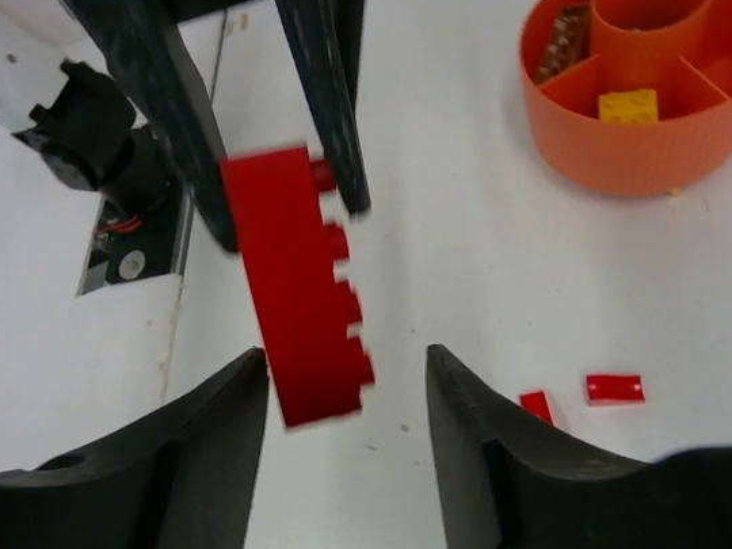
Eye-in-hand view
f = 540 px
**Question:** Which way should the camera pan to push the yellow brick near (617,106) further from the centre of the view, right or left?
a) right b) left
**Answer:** b

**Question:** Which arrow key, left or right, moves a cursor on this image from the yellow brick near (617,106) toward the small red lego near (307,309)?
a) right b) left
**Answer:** b

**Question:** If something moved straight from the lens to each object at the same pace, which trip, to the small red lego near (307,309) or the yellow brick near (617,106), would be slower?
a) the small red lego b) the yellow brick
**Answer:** b

